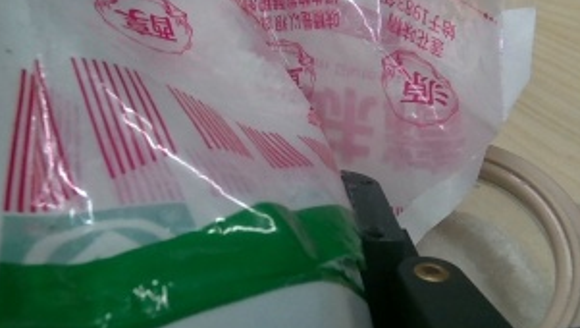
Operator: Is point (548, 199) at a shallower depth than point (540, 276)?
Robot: Yes
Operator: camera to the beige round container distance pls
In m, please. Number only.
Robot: 0.199
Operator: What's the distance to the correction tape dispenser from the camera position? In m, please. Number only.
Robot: No correction tape dispenser in view
